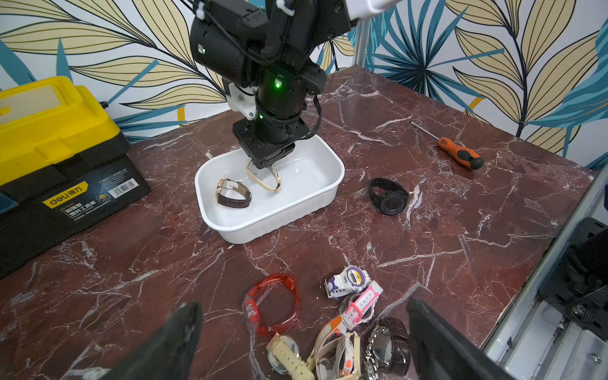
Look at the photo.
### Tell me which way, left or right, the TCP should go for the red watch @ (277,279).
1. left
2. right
1.

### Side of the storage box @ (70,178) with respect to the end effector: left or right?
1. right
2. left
2.

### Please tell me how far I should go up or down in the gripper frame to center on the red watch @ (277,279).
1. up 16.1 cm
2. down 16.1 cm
2.

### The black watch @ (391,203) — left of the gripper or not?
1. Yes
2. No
2.

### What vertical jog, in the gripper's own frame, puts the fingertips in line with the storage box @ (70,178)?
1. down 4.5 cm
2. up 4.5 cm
1.

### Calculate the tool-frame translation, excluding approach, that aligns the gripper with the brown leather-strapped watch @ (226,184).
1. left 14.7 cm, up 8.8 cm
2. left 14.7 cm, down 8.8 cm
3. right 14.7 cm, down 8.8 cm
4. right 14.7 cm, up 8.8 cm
2.

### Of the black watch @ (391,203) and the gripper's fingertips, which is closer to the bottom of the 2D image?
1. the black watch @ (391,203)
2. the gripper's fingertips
2.

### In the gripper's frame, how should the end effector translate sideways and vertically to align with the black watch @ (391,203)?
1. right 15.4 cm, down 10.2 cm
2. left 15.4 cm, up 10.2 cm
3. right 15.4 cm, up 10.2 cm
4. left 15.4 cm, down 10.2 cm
1.

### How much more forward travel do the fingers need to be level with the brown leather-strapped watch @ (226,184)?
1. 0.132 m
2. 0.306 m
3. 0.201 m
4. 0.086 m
2.

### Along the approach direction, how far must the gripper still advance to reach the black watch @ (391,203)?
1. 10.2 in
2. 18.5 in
1.

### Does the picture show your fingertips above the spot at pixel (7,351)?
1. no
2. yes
2.

